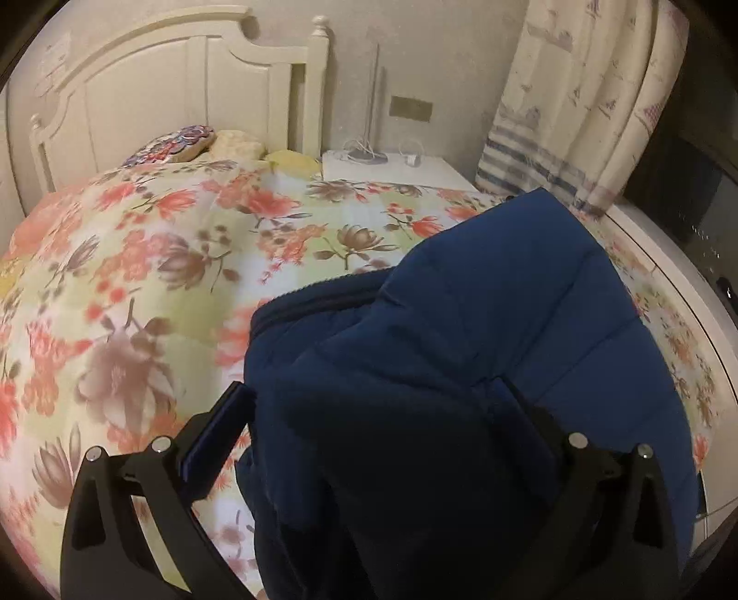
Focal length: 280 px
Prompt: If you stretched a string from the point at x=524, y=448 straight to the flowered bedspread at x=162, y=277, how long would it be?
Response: I'd say 10.2 in.

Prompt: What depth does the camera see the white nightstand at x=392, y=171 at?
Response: Close to 35.2 in.

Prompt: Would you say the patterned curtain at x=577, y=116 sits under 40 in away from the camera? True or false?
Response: true

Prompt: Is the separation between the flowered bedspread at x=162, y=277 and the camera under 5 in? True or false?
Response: false

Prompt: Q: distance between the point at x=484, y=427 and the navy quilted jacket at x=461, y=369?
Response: Roughly 1.1 in.

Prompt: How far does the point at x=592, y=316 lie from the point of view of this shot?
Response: It's 4.4 in away.

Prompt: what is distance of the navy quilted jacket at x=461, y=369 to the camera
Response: The camera is 4.5 in from the navy quilted jacket at x=461, y=369.

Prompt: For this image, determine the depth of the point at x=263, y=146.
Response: Somewhere near 34.7 in.

